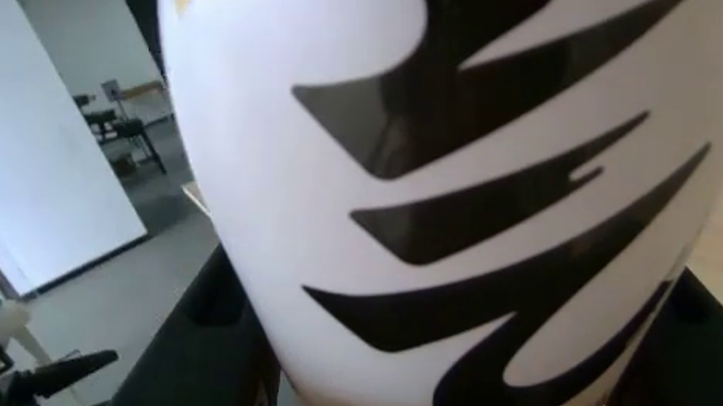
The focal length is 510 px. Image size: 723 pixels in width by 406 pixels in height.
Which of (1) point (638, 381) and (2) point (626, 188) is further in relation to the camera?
(1) point (638, 381)

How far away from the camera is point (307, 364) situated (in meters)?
0.08

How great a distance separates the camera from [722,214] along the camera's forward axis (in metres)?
0.41

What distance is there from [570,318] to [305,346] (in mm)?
36

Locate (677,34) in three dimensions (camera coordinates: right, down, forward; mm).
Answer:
(29, -16, 45)

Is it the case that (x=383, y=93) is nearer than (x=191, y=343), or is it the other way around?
(x=383, y=93)

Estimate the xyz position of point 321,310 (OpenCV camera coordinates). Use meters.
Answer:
(-0.005, 0.014, 0.066)

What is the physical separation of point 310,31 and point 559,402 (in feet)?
0.20

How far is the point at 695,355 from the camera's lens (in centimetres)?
7.3

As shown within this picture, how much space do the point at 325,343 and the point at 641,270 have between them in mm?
42

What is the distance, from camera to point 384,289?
0.06 metres

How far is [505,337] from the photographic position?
63 millimetres

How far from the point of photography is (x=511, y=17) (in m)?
0.04

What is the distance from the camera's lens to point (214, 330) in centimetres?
8.2

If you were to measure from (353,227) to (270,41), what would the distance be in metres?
0.02

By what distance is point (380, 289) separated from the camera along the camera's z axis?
2.37 inches

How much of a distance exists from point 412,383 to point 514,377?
0.01m

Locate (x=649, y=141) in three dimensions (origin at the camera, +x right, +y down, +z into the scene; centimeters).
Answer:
(3.0, -0.6, 5.0)

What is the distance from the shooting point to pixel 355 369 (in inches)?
2.79
